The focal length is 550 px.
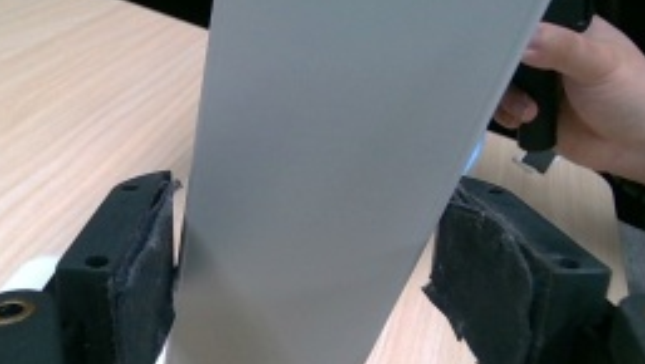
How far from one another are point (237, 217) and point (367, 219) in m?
0.02

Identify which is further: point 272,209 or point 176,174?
point 176,174

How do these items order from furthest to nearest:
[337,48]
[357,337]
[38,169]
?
[38,169]
[357,337]
[337,48]

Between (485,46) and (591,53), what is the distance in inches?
10.78

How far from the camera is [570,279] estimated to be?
0.247 ft

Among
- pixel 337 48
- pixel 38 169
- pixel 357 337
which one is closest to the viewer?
pixel 337 48

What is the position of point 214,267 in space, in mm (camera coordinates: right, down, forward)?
(-19, 15, 95)

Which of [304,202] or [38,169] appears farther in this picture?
[38,169]

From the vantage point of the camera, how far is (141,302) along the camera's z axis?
7.9 centimetres

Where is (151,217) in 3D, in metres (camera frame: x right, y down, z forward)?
(-0.028, 0.006, 0.086)

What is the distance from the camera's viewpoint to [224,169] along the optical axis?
0.09m

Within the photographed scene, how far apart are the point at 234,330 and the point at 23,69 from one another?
38.6 cm

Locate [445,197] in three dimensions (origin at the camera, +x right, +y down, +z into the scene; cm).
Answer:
(1.8, 0.2, 8.5)

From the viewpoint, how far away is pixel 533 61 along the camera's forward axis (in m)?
0.31

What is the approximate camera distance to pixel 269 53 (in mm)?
76

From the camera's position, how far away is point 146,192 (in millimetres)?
93

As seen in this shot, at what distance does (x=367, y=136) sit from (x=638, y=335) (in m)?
0.04

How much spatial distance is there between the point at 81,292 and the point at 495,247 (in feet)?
0.20

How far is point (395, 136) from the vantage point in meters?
0.08

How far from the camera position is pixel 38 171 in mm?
321

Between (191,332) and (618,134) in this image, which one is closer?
(191,332)

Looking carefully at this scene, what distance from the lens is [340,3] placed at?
0.07m

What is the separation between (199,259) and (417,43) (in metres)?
0.05
